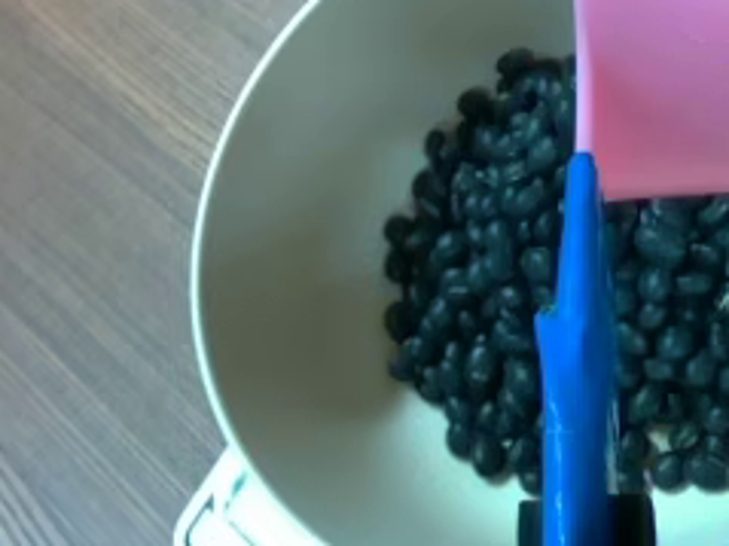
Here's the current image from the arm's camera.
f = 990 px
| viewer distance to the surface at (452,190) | 27.2 cm |
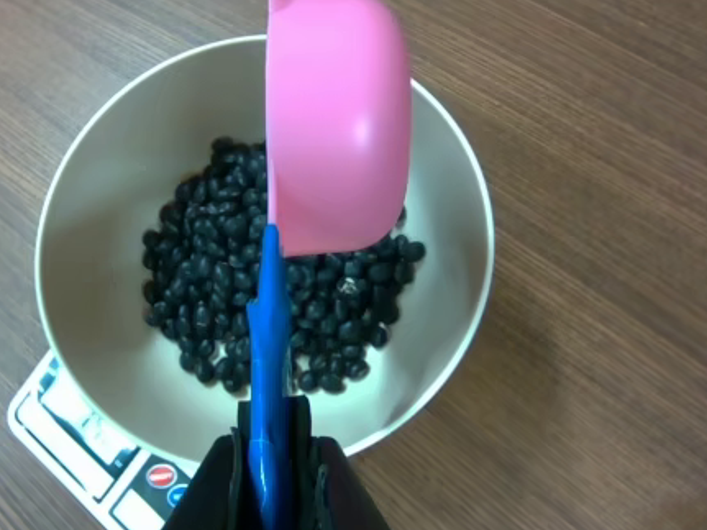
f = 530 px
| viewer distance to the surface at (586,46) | 33.0 cm |
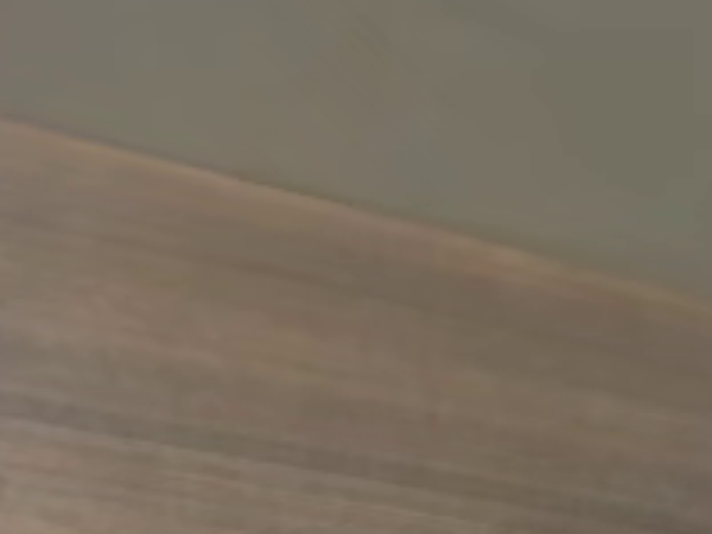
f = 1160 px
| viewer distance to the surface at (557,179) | 61.9 cm |
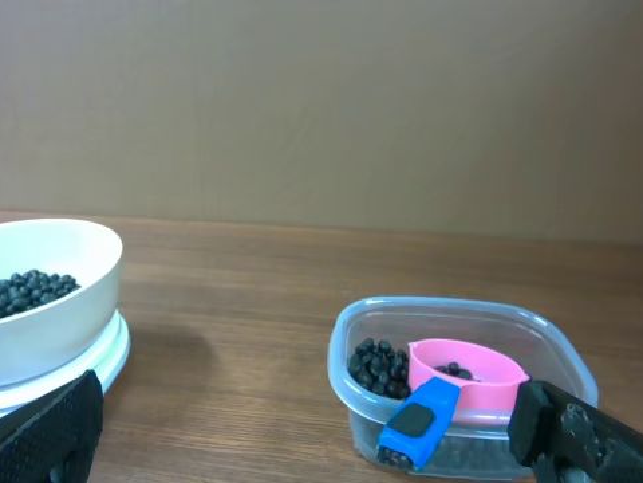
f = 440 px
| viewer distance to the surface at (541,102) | 54.4 cm |
